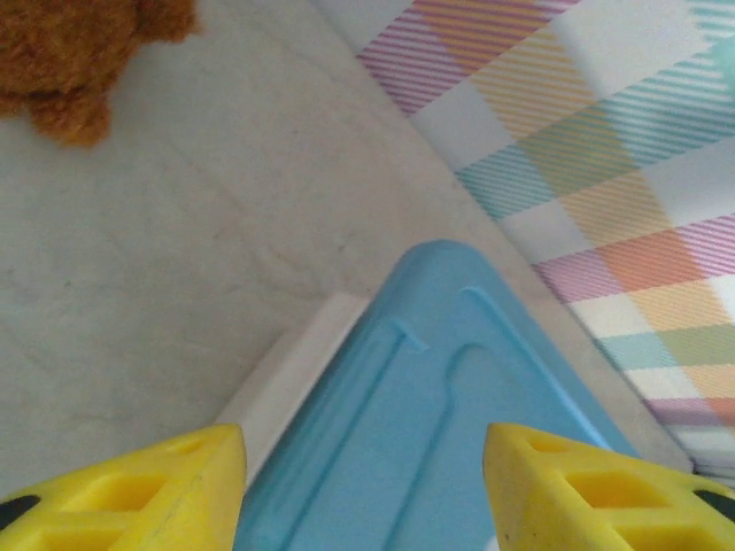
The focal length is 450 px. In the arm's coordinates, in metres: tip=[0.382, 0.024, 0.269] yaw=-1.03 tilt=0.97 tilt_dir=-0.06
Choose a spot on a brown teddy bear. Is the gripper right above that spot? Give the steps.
Brown teddy bear: pixel (80, 57)
Going straight down, the gripper lands at: (108, 427)
Gap right in the image ≈ -0.056 m
Gap up in the image ≈ 0.191 m
Image right, in the arm's axes = (cos(yaw), sin(yaw)) = (cos(-1.03), sin(-1.03)) = (0.515, -0.857)
Image up, in the arm's axes = (-sin(yaw), cos(yaw)) = (0.857, 0.515)
Move = gap right × image right + gap up × image up = -0.056 × (0.515, -0.857) + 0.191 × (0.857, 0.515) = (0.135, 0.146) m
Target = tip + move = (0.382, 0.024) + (0.135, 0.146) = (0.517, 0.170) m
Distance to move = √(0.135² + 0.146²) = 0.199 m
Lined up (within 0.02 m)? 0.199 ≥ 0.02, so no
